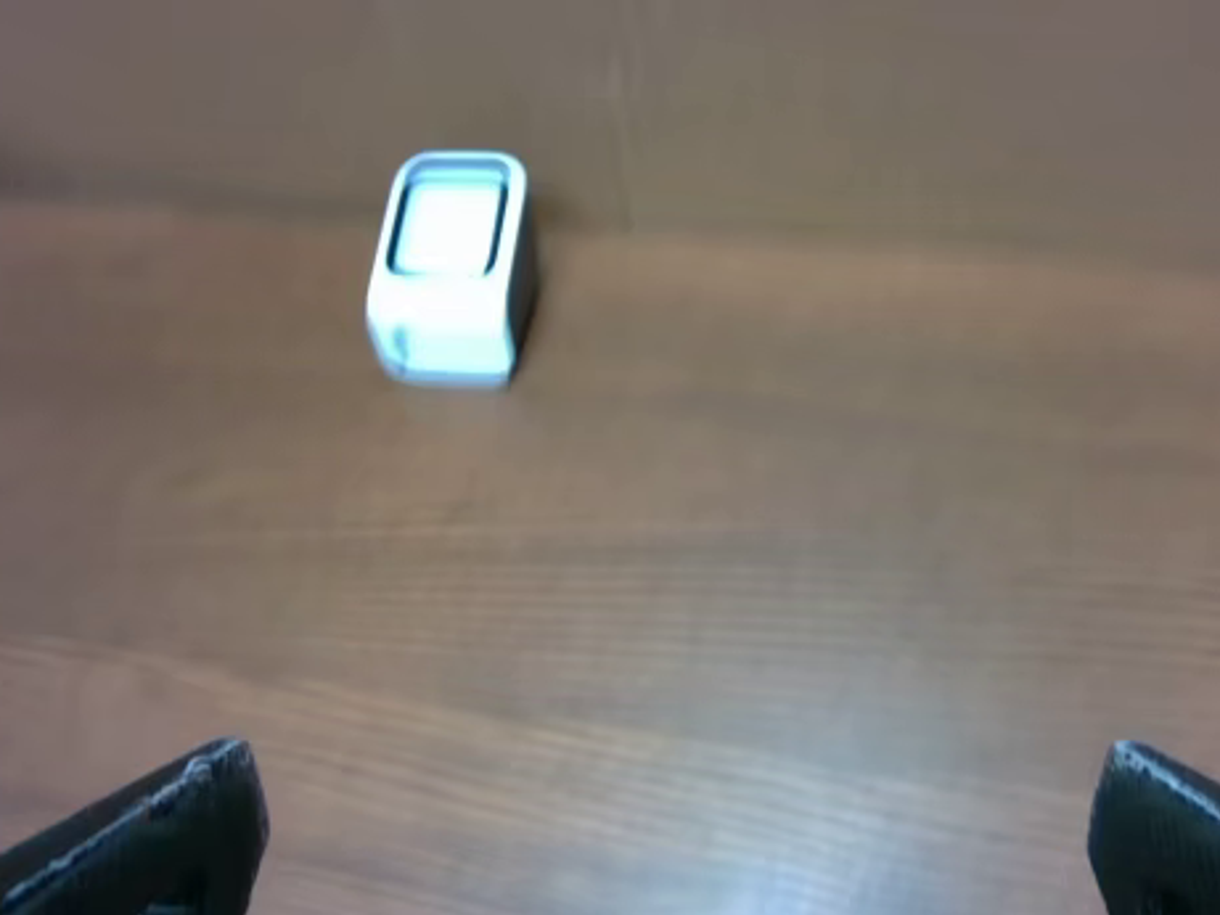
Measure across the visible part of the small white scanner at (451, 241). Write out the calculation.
True size ≈ 15.0 cm
Edge pixels: (451, 152), (451, 384)
Apparent size = 384 - 152 = 232 px
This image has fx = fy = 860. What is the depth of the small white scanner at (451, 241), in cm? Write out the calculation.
Distance from the camera = focal length × true size / apparent size = 860 × 15.0 / 232 = 55.6 cm
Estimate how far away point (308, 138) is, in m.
0.642
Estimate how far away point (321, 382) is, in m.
0.575
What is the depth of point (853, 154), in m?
0.564
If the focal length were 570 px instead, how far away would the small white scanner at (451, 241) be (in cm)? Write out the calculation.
Distance from the camera = focal length × true size / apparent size = 570 × 15.0 / 232 = 36.9 cm
